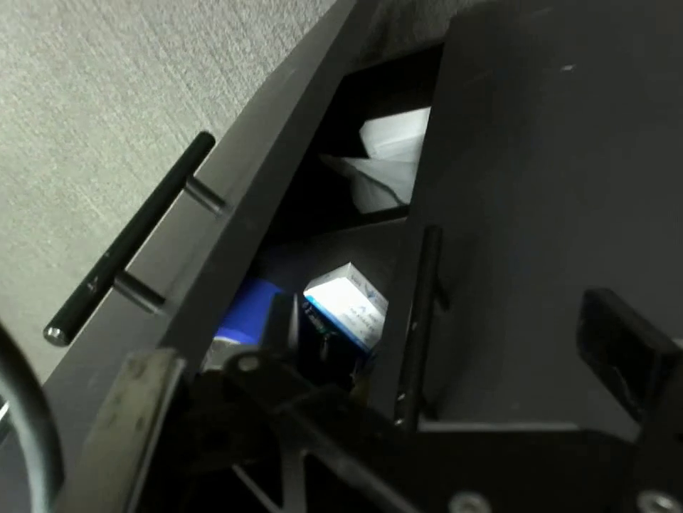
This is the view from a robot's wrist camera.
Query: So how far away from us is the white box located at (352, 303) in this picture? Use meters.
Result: About 0.523 meters.
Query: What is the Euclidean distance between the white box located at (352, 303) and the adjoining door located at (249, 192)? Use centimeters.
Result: Estimated: 26.4 centimeters.
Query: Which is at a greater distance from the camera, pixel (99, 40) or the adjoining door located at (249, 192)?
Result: That's pixel (99, 40).
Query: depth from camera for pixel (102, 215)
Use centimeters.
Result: About 133.8 centimeters from the camera.
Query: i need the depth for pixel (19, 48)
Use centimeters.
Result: That's 104.6 centimeters.
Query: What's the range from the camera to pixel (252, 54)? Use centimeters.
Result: Looks like 93.9 centimeters.
